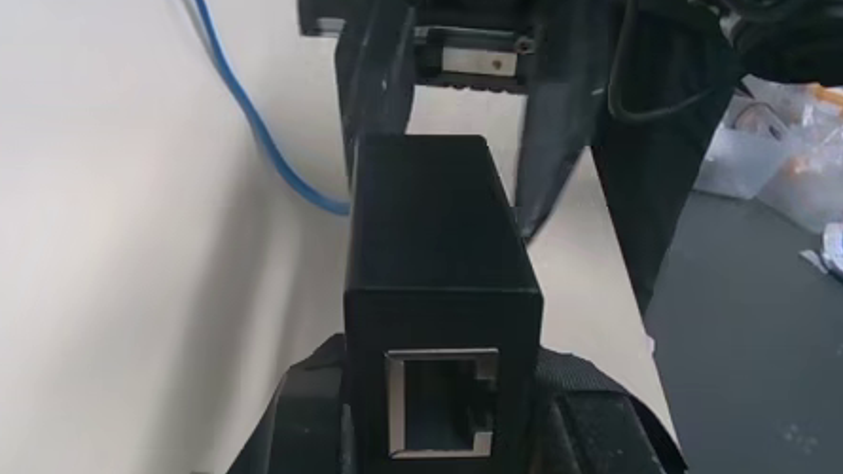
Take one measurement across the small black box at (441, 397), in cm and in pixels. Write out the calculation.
Real span ≈ 1.9 cm
Endpoints: (349, 397), (531, 397)
Span in pixels = 531 − 349 = 182 px
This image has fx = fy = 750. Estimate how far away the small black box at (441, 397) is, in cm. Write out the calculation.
Distance from the camera = focal length × real span / span in pixels = 750 × 1.9 / 182 = 7.8 cm
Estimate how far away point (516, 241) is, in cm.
8.1
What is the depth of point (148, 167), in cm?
31.5
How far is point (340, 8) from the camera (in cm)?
19.0
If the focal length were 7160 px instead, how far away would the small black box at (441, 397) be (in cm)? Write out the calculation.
Distance from the camera = focal length × real span / span in pixels = 7160 × 1.9 / 182 = 74.7 cm
